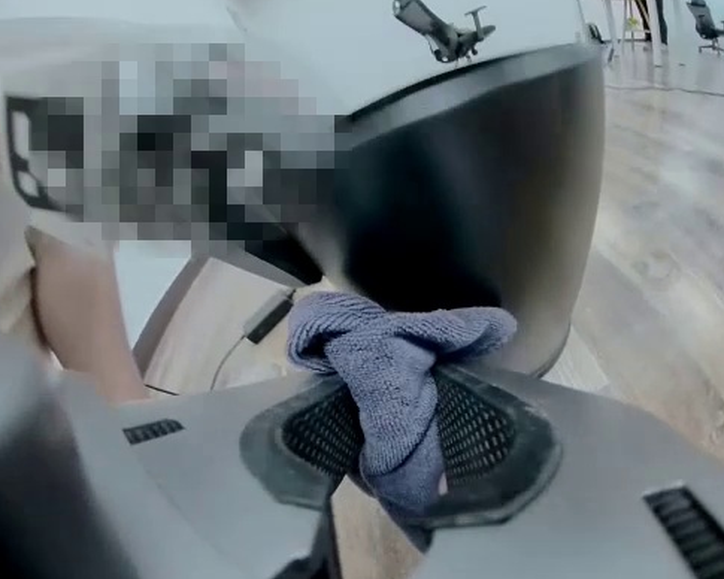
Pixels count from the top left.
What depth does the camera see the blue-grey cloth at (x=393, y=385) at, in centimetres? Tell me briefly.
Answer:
Maybe 8.7 cm.
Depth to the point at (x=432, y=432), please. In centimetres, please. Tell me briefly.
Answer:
Roughly 9.9 cm from the viewpoint.
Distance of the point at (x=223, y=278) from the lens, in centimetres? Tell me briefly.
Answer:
Around 84.3 cm.
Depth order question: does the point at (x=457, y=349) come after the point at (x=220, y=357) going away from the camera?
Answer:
Nope.
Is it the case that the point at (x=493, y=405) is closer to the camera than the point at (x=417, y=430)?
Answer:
Yep.
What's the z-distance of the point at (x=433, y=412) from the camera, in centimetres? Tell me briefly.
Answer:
9.8 cm from the camera.
